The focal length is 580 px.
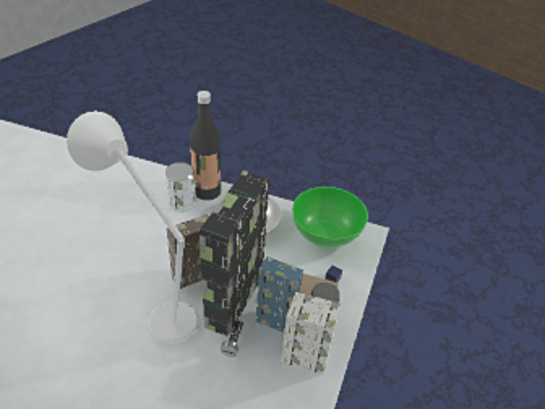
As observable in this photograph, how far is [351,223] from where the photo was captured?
4.973 ft

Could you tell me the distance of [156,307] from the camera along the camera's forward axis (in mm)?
1283

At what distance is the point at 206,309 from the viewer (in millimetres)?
1216

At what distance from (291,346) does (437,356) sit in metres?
1.296

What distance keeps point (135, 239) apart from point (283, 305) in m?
0.460

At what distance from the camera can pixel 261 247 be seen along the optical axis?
1.290 meters

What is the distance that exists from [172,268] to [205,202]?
0.293 metres

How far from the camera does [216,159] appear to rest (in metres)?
1.503

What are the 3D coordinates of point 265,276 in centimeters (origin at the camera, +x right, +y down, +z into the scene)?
(-1.5, 14.8, 117.2)

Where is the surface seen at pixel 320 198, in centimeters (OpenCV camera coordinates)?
(12.7, -1.4, 154.1)

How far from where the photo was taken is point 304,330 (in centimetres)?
111.2

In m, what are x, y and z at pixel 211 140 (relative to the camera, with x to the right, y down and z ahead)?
(-0.150, -0.156, 1.456)

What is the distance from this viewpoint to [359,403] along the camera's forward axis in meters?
2.077

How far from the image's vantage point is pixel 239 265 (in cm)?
116.5

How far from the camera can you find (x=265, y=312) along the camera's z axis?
49.19 inches
